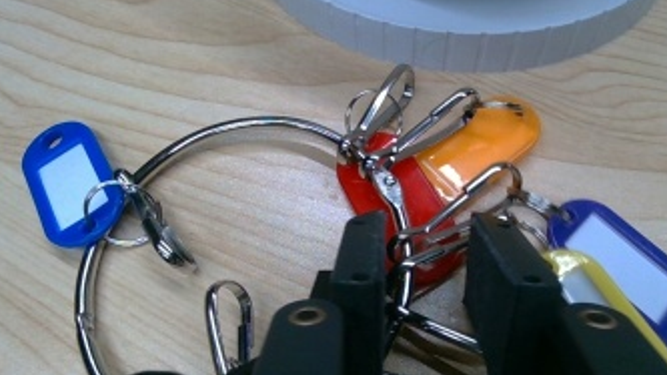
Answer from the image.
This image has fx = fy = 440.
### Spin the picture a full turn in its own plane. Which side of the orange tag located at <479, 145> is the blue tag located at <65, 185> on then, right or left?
left

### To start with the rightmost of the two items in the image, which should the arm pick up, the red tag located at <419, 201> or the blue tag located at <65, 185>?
the red tag

